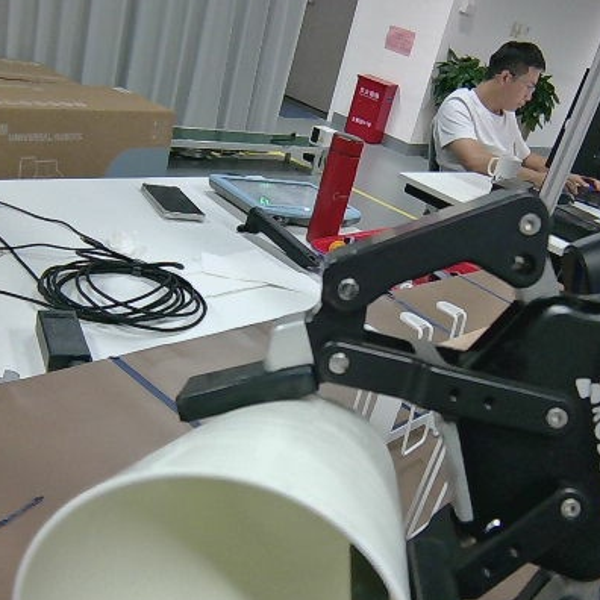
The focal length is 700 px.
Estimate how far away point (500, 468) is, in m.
0.185
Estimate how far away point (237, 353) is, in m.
0.793
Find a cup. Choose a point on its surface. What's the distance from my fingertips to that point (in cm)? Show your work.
Where the fingertips would meet: at (405, 581), depth: about 16.0 cm
Cup: at (217, 543), depth: about 19.1 cm
Forward = object depth - fingertip depth = 19.1 - 16.0 = 3.1 cm
Right of the fingertips: about -4.9 cm
Down from the fingertips: about 0.1 cm
Distance = sqrt(forward^2 + right^2 + down^2) = sqrt(3.1^2 + (-4.9)^2 + 0.1^2) = 5.8 cm
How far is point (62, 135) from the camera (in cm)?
275.6
